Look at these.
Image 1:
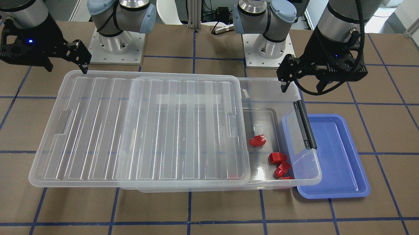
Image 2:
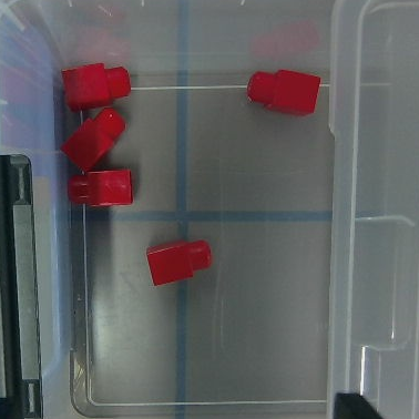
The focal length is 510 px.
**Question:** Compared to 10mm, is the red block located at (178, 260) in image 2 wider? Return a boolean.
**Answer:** true

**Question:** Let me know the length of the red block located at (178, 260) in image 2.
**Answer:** 57mm

